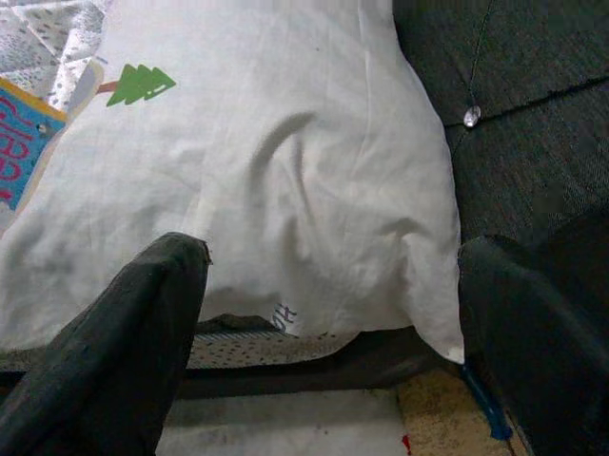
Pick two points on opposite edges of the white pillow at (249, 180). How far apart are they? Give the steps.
Real span ≈ 29.5 cm
Edge pixels: (41, 180), (452, 180)
Span in pixels = 452 - 41 = 411 px
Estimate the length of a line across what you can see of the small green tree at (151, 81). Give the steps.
Real span ≈ 4.2 cm
Edge pixels: (116, 85), (172, 79)
Span in pixels = √((172 - 116)² + (85 - 79)²) = 56 px
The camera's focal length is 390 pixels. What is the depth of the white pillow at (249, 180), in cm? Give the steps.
Depth = focal length · real span / span in pixels = 390 · 29.5 / 411 = 28.0 cm
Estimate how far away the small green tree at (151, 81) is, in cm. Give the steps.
Depth = focal length · real span / span in pixels = 390 · 4.2 / 56 = 29.2 cm
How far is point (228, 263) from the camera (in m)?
0.264
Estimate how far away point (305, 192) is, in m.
0.263
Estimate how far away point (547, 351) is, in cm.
6.9
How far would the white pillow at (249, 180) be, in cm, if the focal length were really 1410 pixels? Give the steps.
Depth = focal length · real span / span in pixels = 1410 · 29.5 / 411 = 101.2 cm
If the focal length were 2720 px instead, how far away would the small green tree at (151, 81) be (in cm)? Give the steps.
Depth = focal length · real span / span in pixels = 2720 · 4.2 / 56 = 204.0 cm
